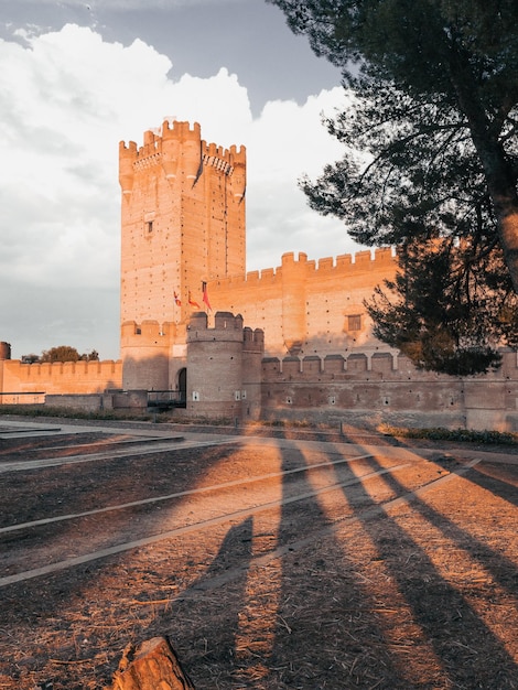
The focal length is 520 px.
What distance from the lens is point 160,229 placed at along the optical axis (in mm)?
43719

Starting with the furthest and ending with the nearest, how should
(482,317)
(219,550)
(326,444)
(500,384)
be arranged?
(500,384), (326,444), (482,317), (219,550)

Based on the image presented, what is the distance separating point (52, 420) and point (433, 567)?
21.3 meters

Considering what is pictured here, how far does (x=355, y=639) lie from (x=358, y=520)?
3.03 metres

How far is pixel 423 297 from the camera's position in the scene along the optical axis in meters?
10.6

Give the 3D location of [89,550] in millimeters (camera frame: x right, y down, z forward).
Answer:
(-1671, 2030, 5164)

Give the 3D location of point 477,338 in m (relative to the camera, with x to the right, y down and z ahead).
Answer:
(4.54, -0.13, 10.84)

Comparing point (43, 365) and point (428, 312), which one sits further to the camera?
point (43, 365)

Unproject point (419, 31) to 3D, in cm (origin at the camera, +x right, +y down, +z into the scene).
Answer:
(223, -436, 727)

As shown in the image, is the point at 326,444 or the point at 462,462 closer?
the point at 462,462

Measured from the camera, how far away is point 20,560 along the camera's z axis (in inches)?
192

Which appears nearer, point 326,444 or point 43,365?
point 326,444

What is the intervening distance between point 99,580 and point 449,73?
7.90 metres

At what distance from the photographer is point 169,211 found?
43031mm

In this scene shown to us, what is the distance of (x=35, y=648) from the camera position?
3186 mm

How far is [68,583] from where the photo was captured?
14.0 ft

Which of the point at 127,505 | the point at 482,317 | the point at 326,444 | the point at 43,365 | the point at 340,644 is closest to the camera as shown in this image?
the point at 340,644

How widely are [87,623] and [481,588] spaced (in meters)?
2.98

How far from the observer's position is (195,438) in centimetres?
1559

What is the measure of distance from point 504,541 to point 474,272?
6.15 m

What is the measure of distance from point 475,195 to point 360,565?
722 cm

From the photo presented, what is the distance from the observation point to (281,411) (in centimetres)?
2653

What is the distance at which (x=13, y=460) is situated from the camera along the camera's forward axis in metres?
11.2
